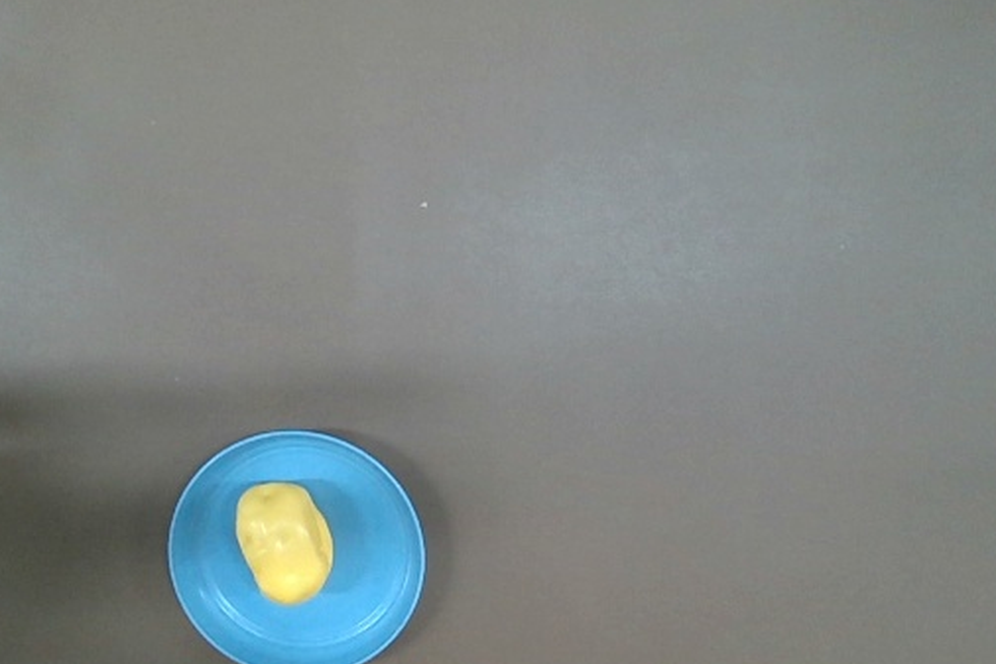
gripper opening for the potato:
6.1 centimetres
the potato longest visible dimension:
8.9 centimetres
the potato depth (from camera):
54.7 centimetres
